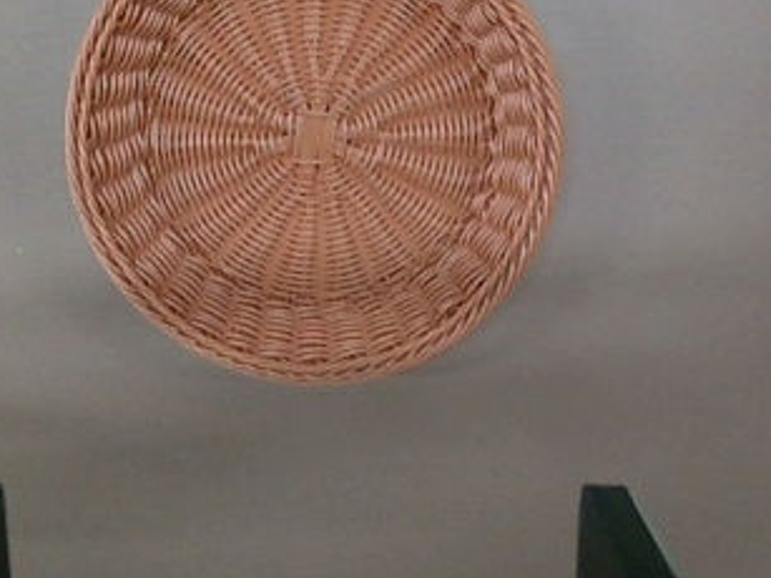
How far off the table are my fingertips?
I'd estimate 0.467 m.
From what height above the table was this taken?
It's 0.621 m up.
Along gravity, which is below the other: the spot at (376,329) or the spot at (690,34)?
It's the spot at (690,34).
